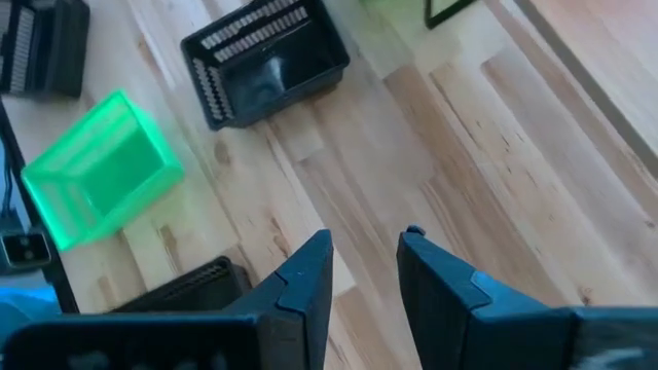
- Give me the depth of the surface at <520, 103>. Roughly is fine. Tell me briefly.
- Its depth is about 33 centimetres.
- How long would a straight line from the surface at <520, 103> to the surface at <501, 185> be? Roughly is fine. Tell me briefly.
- The distance is about 9 centimetres.
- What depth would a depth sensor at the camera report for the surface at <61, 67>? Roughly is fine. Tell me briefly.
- Estimated at 40 centimetres.
